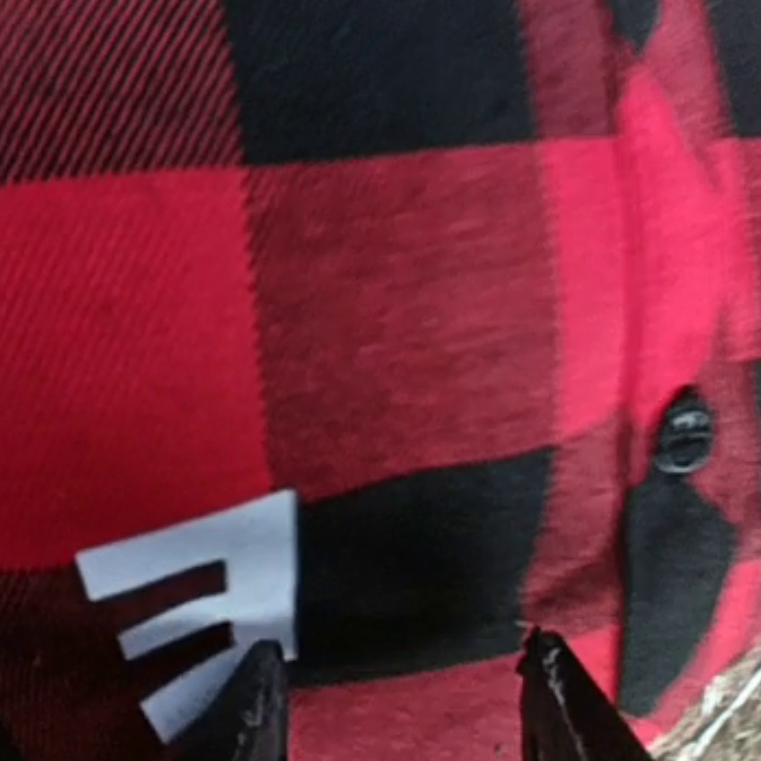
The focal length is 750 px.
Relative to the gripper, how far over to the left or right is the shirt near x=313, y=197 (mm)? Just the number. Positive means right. -10
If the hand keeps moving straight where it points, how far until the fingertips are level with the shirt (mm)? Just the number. 11
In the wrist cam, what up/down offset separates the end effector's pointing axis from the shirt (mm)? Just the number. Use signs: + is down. -63
